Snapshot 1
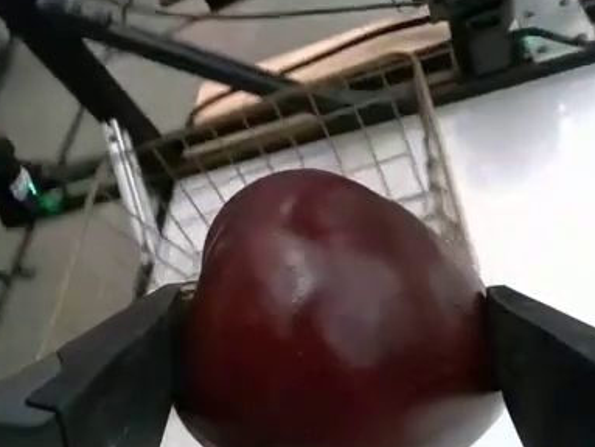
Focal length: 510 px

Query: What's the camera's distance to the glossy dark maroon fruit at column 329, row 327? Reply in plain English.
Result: It's about 8.5 cm away.
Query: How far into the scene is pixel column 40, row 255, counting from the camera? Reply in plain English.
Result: It's roughly 228.2 cm from the lens.
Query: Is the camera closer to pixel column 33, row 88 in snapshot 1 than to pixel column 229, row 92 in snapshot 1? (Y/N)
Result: N.
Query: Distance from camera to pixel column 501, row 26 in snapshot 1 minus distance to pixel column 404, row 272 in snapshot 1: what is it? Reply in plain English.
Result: Pixel column 501, row 26 in snapshot 1 sits 34.6 cm further back.
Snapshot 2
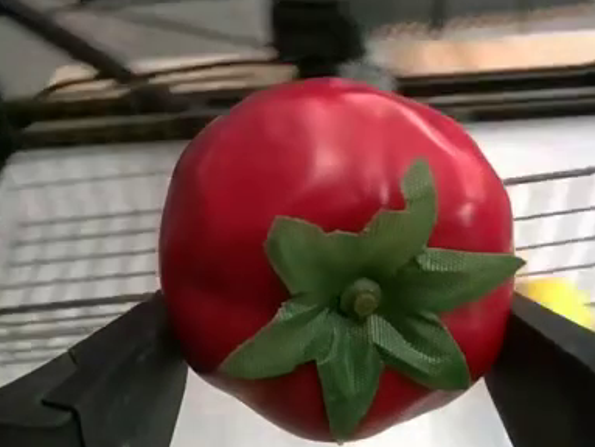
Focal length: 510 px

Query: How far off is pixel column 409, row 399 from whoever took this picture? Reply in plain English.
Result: Roughly 8.7 cm.
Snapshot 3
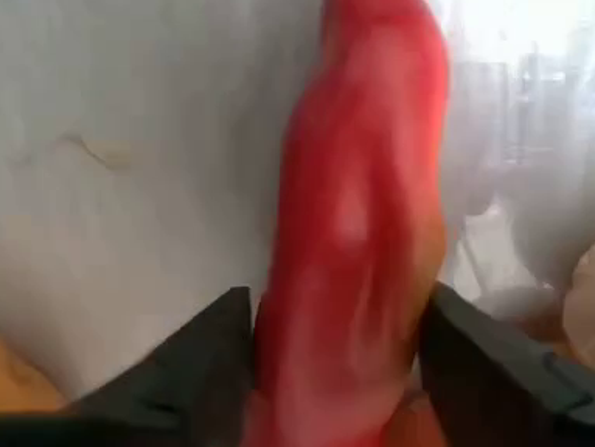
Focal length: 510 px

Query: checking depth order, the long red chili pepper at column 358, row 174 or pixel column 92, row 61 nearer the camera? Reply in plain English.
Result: The long red chili pepper at column 358, row 174 is nearer the lens.
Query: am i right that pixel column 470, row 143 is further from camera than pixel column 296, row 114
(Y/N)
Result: Y.
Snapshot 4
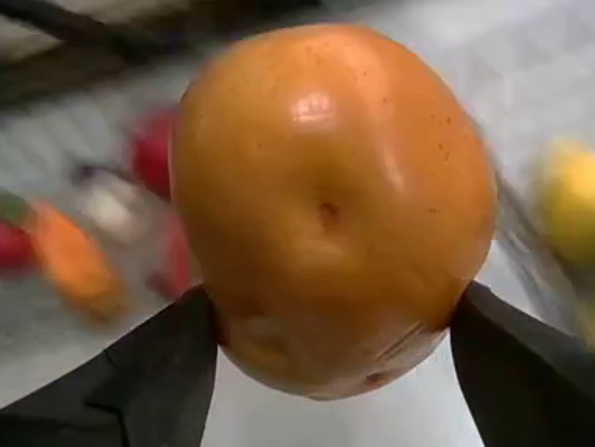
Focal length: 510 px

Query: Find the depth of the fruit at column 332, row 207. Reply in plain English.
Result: It's roughly 8.5 cm from the lens.
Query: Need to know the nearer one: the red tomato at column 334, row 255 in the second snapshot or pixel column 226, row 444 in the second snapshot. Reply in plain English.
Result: The red tomato at column 334, row 255 in the second snapshot, I think.
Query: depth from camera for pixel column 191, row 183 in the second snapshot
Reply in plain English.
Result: Around 8.6 cm.
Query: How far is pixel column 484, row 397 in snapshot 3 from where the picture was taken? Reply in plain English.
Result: About 7.5 cm.
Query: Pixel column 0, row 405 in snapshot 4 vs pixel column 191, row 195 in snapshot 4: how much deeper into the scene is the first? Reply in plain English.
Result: 29.4 cm.
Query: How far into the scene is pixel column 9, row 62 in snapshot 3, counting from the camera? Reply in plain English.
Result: 11.0 cm or so.
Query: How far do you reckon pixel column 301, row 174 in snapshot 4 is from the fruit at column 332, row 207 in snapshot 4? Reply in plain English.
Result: They're about 0.8 cm apart.
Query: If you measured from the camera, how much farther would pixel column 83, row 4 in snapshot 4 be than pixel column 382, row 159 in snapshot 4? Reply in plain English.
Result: 47.9 cm more distance.
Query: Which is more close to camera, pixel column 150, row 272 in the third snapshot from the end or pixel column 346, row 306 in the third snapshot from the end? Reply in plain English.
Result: Looks like pixel column 346, row 306 in the third snapshot from the end.
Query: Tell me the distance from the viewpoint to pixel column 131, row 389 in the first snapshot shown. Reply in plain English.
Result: Maybe 7.6 cm.
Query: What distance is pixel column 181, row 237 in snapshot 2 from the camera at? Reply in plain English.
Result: The depth is 8.6 cm.
